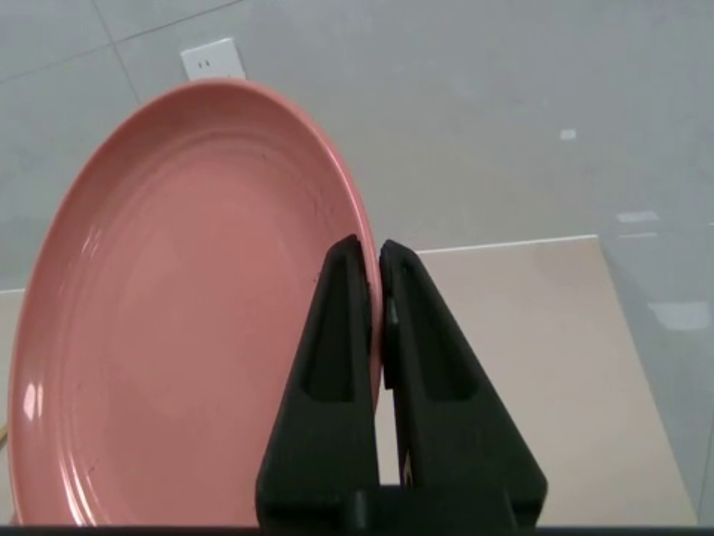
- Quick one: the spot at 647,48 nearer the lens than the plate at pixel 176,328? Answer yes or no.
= No
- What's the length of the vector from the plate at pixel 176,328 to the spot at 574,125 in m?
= 0.583
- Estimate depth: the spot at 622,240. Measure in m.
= 0.673
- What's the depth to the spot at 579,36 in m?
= 0.550
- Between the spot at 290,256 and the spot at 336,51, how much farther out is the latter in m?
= 0.466
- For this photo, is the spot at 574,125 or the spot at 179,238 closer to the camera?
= spot at 179,238
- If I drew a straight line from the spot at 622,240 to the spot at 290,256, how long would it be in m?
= 0.651
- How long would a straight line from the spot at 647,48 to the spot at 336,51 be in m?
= 0.357
